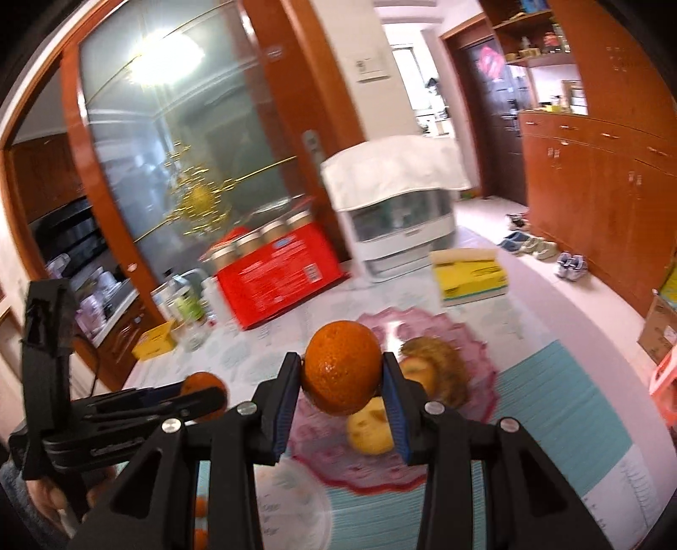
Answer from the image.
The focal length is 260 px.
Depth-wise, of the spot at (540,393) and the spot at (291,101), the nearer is the spot at (540,393).
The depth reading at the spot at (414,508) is 8 inches.
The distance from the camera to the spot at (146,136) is 20 inches.
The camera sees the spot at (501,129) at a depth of 80 inches.
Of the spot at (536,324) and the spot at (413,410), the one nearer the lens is the spot at (413,410).
